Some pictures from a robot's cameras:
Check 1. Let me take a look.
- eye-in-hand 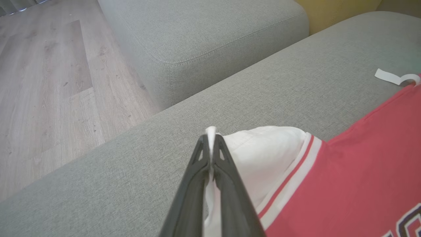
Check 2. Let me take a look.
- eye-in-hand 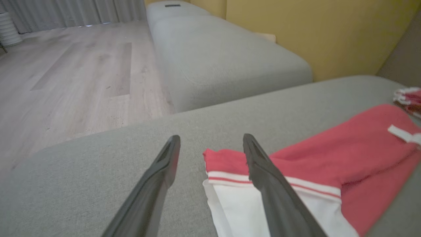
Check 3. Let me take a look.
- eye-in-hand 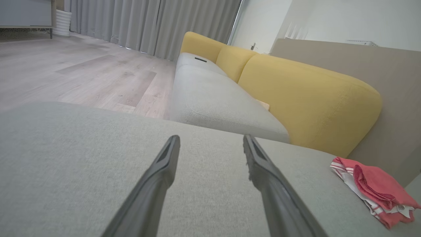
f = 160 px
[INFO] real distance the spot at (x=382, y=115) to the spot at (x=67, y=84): 1955 millimetres
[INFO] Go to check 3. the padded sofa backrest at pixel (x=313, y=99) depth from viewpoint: 784 millimetres
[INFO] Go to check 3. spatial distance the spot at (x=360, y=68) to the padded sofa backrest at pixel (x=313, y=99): 407 millimetres
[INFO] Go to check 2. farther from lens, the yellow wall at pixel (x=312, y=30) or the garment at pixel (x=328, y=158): the yellow wall
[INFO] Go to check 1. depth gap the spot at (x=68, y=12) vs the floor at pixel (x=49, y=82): 719 millimetres
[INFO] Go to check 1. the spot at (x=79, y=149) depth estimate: 659 millimetres
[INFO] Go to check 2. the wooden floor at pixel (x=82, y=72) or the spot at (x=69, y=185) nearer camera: the spot at (x=69, y=185)
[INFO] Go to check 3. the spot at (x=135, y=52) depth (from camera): 3055 millimetres
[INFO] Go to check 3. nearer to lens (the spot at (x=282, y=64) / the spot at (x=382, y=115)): the spot at (x=382, y=115)
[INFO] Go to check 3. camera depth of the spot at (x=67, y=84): 1159 millimetres
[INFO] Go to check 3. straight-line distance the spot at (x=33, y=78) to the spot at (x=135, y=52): 2266 millimetres
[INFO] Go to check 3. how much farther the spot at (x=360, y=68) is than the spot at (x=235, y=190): 604 millimetres
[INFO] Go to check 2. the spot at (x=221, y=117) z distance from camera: 347 millimetres
